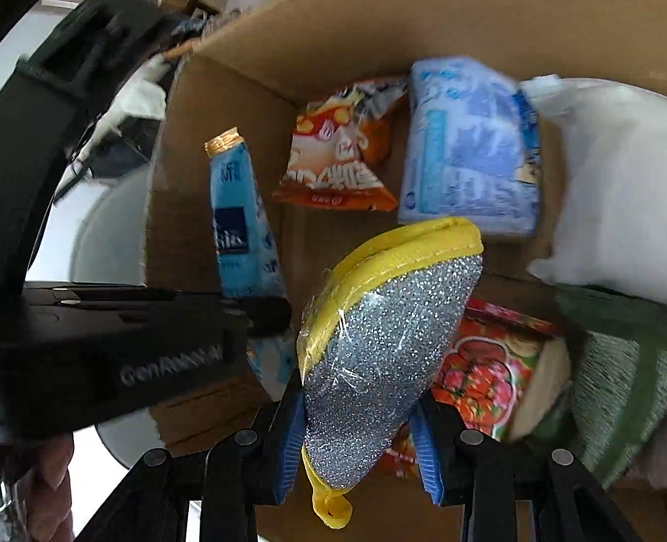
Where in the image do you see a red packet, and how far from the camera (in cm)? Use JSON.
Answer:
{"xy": [495, 370], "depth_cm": 12.9}

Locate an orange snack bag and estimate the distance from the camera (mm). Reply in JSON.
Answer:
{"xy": [340, 158], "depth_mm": 168}

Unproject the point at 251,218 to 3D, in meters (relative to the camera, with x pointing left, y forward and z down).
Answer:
(0.032, 0.117, -0.021)

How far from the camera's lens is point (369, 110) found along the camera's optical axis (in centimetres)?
15.6

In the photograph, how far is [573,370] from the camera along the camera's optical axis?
0.351ft

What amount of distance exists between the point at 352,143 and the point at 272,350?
117 mm

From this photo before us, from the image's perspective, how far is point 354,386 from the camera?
88mm

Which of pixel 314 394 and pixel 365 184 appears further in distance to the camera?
pixel 365 184

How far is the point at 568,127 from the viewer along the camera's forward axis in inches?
4.08

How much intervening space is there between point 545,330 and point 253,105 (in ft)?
0.648

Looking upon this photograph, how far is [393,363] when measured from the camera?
0.275 ft

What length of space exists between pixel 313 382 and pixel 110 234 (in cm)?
22.5

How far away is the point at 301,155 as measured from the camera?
0.183 meters

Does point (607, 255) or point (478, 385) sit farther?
point (478, 385)

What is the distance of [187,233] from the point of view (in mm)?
146

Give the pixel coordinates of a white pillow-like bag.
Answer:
(642, 193)

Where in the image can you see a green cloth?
[626, 374]

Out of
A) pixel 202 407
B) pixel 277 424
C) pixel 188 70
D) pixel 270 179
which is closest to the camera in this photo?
pixel 277 424

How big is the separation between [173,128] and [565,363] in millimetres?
219

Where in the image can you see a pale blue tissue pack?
[470,153]

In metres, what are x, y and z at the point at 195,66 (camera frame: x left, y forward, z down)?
(0.073, 0.124, -0.108)

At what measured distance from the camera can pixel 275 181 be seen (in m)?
0.189

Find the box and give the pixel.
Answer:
(460, 17)
